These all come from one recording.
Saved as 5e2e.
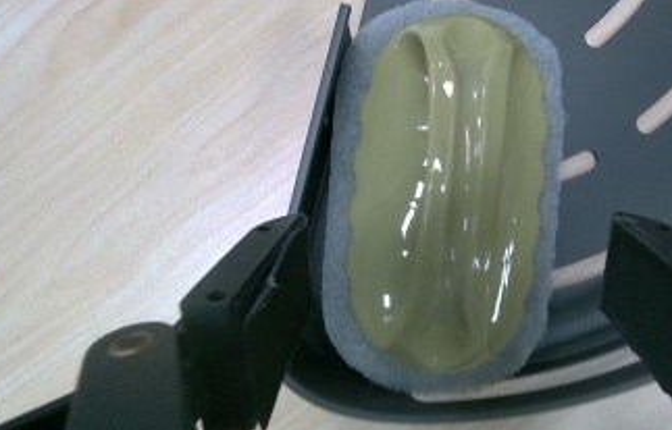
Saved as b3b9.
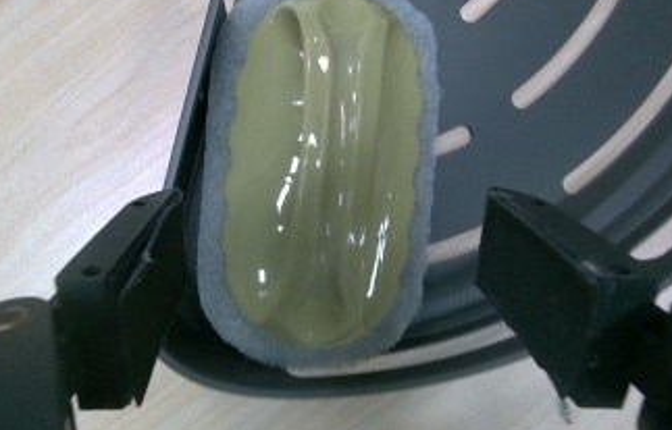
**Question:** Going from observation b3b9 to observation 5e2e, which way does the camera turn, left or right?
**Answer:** left

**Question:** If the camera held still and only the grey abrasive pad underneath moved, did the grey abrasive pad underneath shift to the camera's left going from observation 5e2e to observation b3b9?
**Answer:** yes

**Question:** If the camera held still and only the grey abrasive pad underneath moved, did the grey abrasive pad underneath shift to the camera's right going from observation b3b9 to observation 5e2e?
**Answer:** yes

